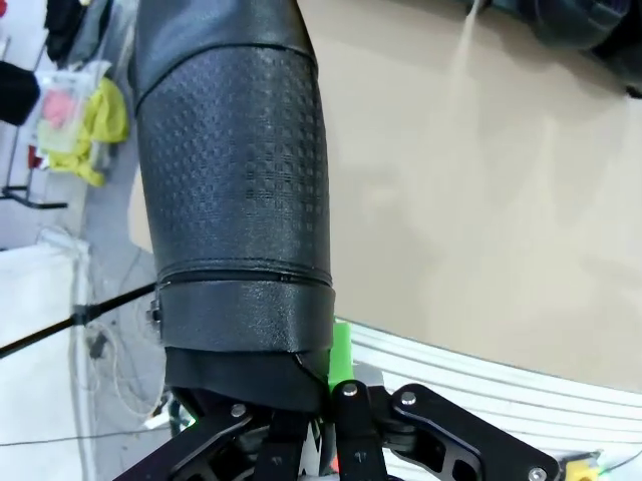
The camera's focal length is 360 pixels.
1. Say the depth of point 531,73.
0.325 m
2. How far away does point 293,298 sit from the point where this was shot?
0.108 m
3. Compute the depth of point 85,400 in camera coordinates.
1.454 m
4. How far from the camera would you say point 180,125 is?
0.108 m
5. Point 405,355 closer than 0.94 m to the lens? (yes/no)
yes
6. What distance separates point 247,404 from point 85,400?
1.932 m
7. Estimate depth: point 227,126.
0.105 m
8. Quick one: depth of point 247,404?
0.106 m
